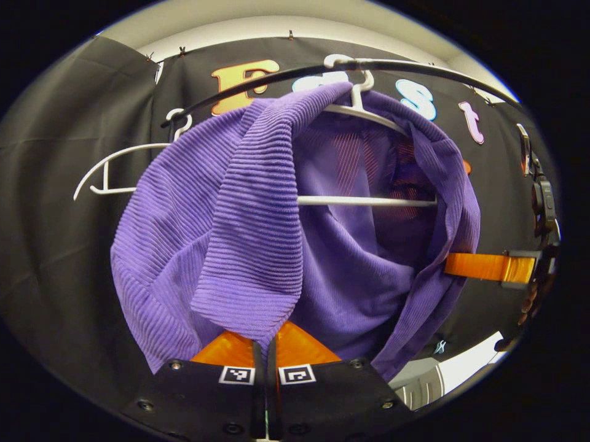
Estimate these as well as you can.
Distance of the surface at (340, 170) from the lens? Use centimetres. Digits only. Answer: 17.8
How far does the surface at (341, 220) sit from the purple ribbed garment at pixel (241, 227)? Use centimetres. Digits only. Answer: 10.6
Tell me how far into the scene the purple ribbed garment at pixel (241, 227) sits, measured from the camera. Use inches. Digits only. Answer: 4.1
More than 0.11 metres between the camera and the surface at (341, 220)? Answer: Yes
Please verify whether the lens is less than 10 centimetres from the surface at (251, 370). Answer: Yes
